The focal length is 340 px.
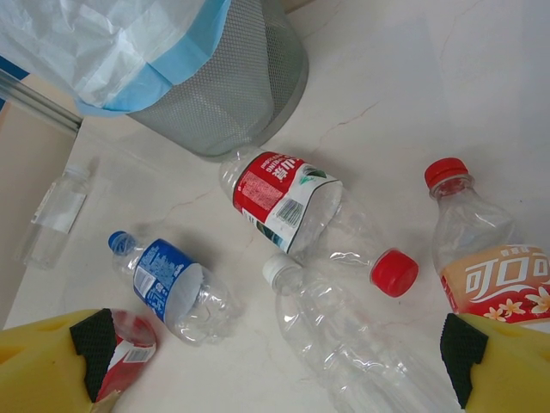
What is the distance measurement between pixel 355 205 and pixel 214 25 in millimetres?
195

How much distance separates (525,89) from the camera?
0.905 feet

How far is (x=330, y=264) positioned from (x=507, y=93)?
210 millimetres

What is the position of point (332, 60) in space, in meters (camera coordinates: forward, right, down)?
(0.413, 0.072, -0.179)

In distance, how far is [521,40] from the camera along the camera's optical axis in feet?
0.962

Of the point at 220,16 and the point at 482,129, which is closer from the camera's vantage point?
the point at 220,16

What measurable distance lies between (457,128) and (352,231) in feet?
0.420

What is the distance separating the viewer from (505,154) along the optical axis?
0.265 meters

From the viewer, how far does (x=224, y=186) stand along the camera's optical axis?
0.364m

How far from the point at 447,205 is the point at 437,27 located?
0.216 metres

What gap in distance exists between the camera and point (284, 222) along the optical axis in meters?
0.309

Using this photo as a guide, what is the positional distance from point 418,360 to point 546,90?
23.4 cm

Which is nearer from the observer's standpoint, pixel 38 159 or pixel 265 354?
pixel 265 354

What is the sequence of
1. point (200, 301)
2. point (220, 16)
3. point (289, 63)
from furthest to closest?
point (289, 63) → point (200, 301) → point (220, 16)

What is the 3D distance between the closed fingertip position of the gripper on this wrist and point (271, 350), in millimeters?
237

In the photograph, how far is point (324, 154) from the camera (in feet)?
1.195

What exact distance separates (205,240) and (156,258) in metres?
0.060

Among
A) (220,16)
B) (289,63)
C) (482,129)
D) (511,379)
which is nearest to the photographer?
(511,379)

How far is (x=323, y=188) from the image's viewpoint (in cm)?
30.0

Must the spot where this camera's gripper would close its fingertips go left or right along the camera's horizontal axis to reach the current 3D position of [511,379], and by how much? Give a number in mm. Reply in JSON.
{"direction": "right", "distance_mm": 47}

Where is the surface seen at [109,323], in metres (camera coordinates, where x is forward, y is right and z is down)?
(0.093, -0.046, 0.033)

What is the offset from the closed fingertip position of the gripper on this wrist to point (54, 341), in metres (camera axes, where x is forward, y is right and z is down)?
(-0.023, -0.048, -0.005)

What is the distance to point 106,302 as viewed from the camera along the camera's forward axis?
474mm

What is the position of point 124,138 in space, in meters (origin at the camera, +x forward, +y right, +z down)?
(0.643, -0.286, -0.131)

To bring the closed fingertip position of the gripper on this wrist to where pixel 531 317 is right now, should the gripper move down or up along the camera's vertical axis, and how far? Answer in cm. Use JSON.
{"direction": "down", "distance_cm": 2.3}

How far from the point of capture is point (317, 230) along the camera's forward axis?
0.314m

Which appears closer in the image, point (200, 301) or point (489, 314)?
point (489, 314)
